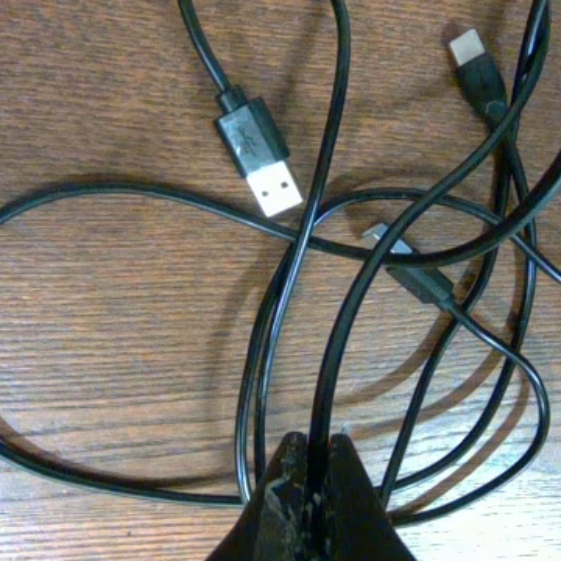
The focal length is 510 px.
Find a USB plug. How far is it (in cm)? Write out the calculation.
Pixel: (245, 125)
Edge pixels: (228, 89), (287, 208)
Span in pixels = √((287 - 228)² + (208 - 89)²) = 133 px
True span ≈ 3.5 cm
Distance from the camera = focal length × true span / span in pixels = 510 × 3.5 / 133 = 13.4 cm
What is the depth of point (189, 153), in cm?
13.9
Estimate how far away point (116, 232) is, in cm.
14.0
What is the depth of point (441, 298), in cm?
15.5
